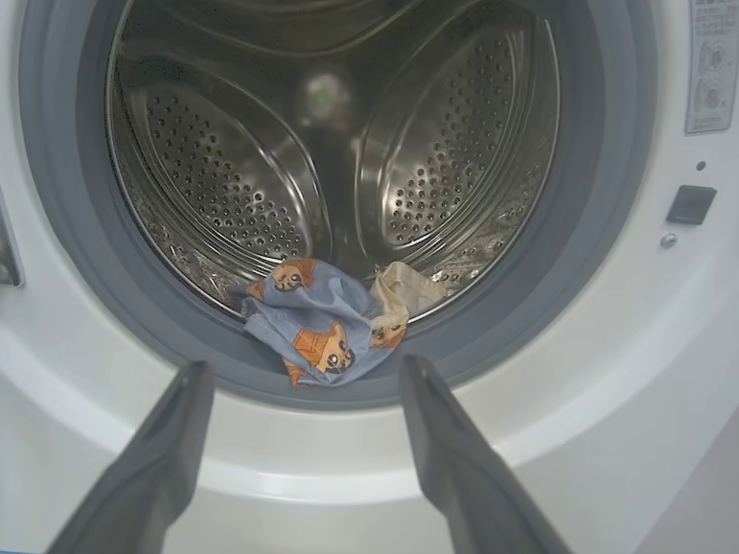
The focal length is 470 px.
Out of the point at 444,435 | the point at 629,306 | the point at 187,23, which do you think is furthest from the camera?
the point at 187,23

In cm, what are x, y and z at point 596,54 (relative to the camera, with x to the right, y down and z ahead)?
(11.3, -11.1, 25.5)

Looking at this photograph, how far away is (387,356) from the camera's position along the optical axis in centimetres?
34.8

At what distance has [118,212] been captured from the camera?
0.984 feet

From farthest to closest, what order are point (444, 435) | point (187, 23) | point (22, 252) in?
point (187, 23), point (22, 252), point (444, 435)

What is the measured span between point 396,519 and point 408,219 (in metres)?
0.400

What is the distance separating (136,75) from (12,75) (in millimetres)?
368

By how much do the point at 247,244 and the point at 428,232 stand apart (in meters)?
0.251

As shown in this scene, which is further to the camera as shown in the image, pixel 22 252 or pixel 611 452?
pixel 611 452

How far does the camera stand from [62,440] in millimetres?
298

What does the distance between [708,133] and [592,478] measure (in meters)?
0.252

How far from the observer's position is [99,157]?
272 millimetres

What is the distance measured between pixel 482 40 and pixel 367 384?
1.423 feet

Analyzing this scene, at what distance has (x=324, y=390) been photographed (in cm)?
32.8

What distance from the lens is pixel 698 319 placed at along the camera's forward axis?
0.313m

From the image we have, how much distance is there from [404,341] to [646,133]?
0.194 metres

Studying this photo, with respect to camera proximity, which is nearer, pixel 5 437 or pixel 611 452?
pixel 5 437

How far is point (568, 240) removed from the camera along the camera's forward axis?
0.298 m

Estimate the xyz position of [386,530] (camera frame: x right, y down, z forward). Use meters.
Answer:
(0.015, 0.212, 0.377)

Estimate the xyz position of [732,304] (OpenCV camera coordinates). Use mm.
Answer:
(223, 18, 306)

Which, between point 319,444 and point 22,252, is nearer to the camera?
point 22,252

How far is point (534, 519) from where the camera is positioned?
6.6 cm

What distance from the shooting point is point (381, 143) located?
1.990 feet
